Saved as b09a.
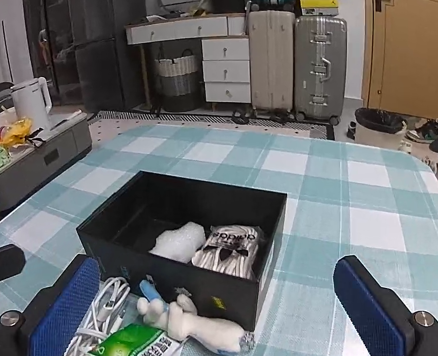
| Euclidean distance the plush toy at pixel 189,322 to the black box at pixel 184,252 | 0.09 meters |
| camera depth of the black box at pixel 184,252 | 0.29 meters |
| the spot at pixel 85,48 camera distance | 2.12 meters |
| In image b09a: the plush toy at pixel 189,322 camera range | 0.21 meters |
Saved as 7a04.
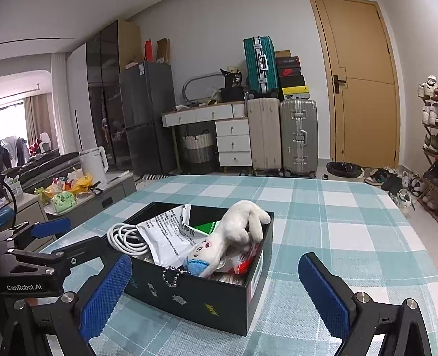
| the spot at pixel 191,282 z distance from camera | 0.14 meters |
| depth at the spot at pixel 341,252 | 0.24 meters |
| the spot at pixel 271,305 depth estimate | 0.18 meters |
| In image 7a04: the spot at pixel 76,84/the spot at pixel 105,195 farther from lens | the spot at pixel 76,84 |
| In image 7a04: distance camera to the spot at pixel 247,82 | 1.89 meters |
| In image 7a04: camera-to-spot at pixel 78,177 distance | 0.96 meters |
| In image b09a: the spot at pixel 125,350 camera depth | 0.17 meters |
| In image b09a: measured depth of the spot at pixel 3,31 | 2.28 meters |
